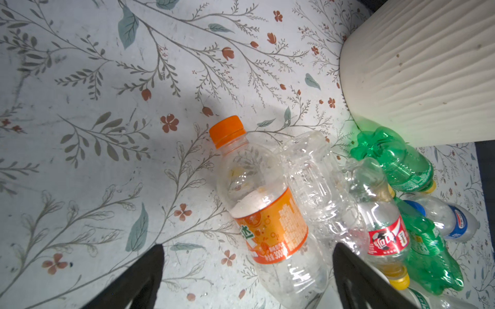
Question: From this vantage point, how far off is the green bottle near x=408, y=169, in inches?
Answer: 9.3in

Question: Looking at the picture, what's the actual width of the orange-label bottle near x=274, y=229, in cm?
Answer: 5.0cm

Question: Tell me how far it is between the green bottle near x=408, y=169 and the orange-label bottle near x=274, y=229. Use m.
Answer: 0.225m

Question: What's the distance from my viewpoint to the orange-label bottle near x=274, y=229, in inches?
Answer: 5.3in

